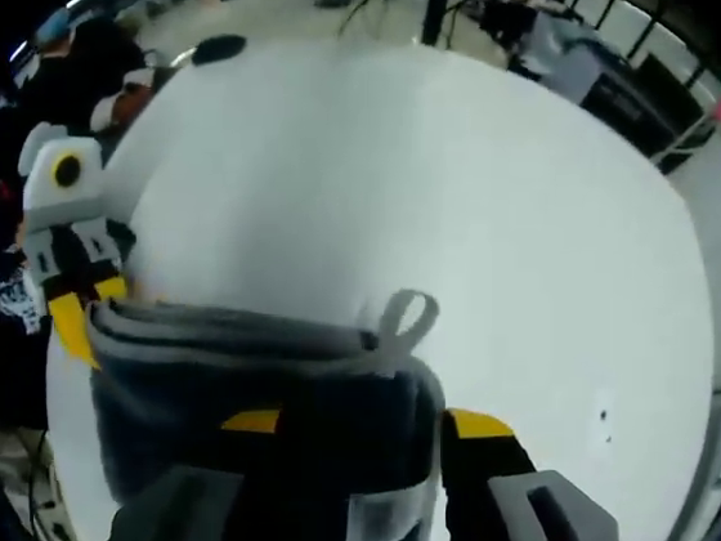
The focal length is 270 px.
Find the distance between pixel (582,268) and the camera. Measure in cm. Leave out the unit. 19.5
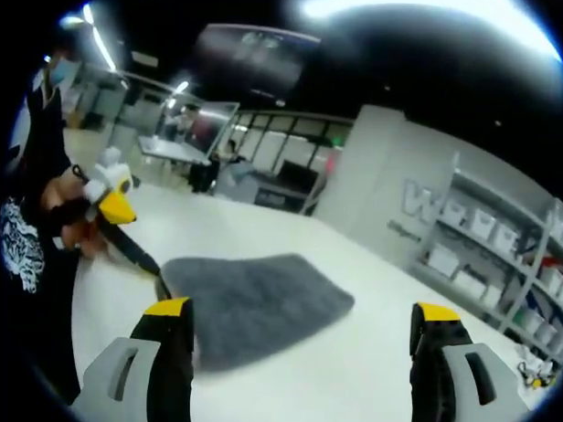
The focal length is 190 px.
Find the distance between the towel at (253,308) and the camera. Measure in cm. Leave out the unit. 25.1
